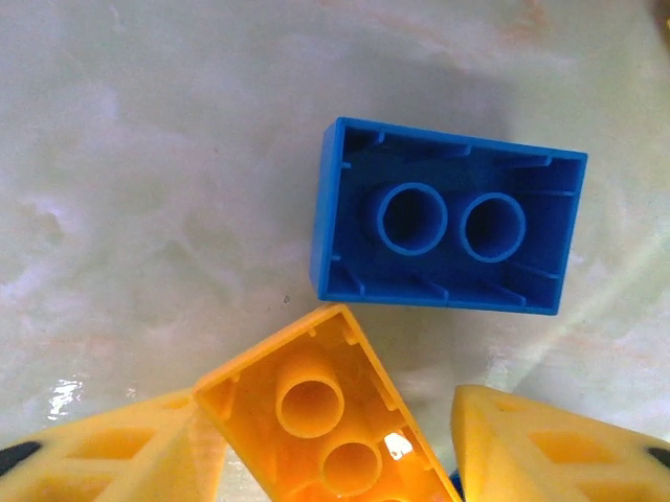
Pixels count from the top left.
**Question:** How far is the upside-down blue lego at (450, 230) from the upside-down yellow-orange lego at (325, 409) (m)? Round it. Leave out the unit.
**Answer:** 0.04

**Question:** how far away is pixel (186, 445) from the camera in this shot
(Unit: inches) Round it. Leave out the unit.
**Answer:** 3

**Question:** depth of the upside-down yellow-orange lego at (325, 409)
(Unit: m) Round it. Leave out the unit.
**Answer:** 0.08

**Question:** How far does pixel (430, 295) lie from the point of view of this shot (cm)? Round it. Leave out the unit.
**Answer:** 8

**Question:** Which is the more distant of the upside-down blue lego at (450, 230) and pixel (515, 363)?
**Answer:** pixel (515, 363)

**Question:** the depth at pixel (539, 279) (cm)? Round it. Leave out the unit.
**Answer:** 8

